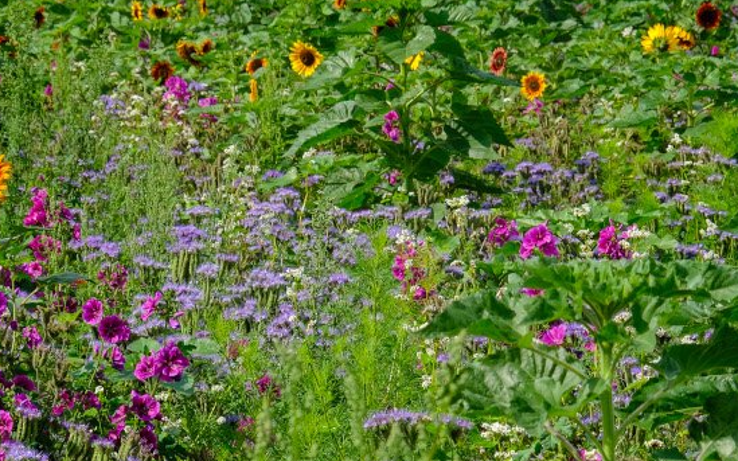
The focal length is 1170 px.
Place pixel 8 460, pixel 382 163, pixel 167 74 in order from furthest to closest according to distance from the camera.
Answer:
pixel 167 74, pixel 382 163, pixel 8 460

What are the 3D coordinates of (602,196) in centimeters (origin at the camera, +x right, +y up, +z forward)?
(138, 20, 705)

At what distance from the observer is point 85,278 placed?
4851 mm

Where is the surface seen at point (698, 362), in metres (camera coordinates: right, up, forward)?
(0.69, -0.28, 2.52)

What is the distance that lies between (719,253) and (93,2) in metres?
7.97

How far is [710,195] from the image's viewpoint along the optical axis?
241 inches

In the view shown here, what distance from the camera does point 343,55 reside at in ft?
20.4

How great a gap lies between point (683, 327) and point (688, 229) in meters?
3.32

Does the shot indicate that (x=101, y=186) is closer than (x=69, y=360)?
No

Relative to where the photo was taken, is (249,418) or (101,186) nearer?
(249,418)

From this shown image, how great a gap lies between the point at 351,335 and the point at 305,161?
2232mm

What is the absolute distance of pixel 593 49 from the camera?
973 centimetres

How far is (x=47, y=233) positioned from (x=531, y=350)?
11.8 ft

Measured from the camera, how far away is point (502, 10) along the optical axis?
10572mm

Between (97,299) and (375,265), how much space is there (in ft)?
3.98

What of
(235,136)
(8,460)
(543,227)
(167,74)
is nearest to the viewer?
(8,460)

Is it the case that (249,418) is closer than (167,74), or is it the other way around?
(249,418)

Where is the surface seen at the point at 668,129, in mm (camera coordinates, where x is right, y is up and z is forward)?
(2061, 698, 8213)

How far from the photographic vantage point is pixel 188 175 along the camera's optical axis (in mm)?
7473

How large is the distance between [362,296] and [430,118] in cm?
167

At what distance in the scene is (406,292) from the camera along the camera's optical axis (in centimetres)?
489

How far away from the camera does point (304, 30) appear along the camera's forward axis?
27.6ft

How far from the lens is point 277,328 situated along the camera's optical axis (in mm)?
4749
